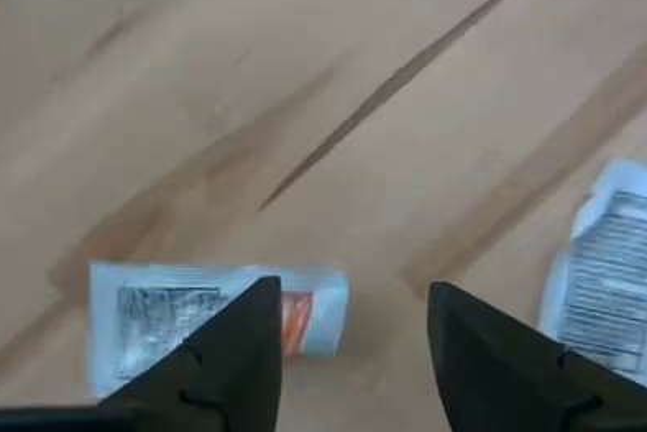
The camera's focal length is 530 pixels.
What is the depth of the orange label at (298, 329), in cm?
12.6
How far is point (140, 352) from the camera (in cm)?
12.7
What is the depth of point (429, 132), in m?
0.130
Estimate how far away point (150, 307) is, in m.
0.127
